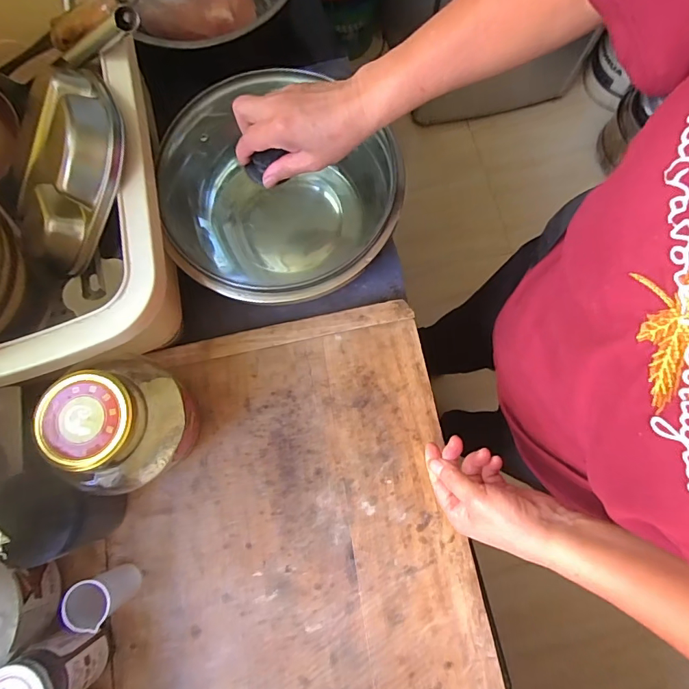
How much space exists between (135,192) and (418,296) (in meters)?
1.051

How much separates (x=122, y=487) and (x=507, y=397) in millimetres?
384

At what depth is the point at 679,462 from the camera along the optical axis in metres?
0.188

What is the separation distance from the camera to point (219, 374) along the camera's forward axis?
506 millimetres

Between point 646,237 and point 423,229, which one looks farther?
point 423,229

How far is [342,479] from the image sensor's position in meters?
0.480

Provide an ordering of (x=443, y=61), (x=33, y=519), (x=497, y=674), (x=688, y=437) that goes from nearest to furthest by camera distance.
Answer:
1. (x=688, y=437)
2. (x=443, y=61)
3. (x=33, y=519)
4. (x=497, y=674)

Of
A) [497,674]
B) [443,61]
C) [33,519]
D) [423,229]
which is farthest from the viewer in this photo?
[423,229]

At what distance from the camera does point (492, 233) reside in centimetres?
146.7

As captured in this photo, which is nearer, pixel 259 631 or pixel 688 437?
pixel 688 437

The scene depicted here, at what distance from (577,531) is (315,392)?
0.287 meters

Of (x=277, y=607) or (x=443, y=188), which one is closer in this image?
(x=277, y=607)

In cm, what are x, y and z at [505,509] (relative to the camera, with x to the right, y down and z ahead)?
(12.8, 13.1, 34.1)

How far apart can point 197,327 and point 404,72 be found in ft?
1.182

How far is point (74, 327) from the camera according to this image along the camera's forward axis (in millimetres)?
368

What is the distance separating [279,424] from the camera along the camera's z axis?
49.4 cm

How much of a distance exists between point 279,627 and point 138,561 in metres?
0.168

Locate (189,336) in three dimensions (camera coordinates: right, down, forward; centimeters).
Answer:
(-19.3, -1.0, 53.4)

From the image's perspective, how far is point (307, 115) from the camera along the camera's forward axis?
36.8 cm

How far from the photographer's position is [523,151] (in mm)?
1485

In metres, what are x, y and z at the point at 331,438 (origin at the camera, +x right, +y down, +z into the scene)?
(-0.015, 0.108, 0.490)

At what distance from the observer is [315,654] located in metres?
0.442

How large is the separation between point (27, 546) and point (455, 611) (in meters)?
0.411
